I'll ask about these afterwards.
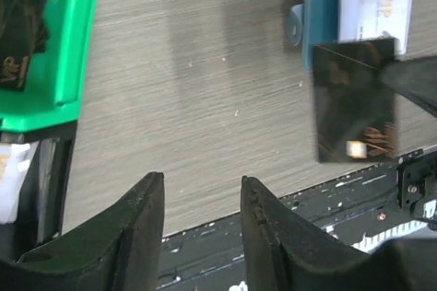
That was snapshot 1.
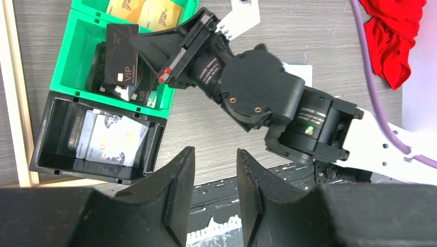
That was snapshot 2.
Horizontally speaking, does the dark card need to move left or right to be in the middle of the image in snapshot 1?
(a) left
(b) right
a
